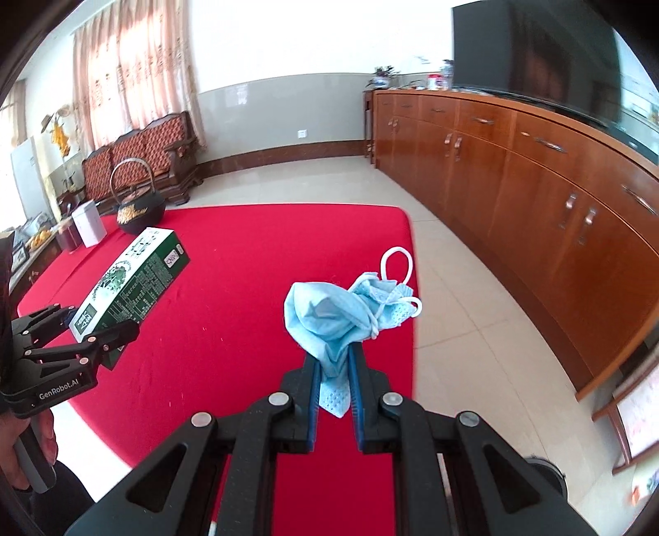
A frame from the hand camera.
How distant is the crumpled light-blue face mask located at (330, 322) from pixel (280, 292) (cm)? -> approximately 20.8 centimetres
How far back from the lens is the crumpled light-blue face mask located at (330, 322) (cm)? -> approximately 10.9 centimetres
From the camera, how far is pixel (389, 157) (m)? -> approximately 1.834 metres
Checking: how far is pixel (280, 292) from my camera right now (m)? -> approximately 0.307 metres
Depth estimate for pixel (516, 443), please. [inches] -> approximately 18.3 inches
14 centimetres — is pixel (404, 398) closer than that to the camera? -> yes
